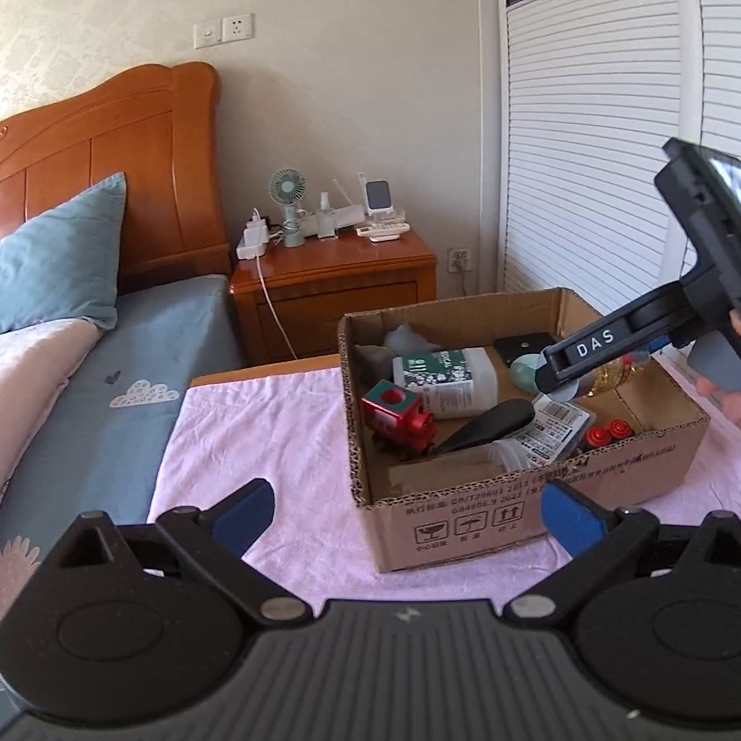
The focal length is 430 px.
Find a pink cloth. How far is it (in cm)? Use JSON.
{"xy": [281, 428], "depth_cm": 39.0}
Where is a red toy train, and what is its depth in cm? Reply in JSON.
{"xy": [391, 410], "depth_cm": 30.1}
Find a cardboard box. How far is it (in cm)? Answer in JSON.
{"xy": [468, 521], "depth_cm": 24.2}
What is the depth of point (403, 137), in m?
1.128
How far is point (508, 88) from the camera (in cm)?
102.1
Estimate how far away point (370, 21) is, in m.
0.892
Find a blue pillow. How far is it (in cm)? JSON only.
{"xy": [56, 268], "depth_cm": 68.3}
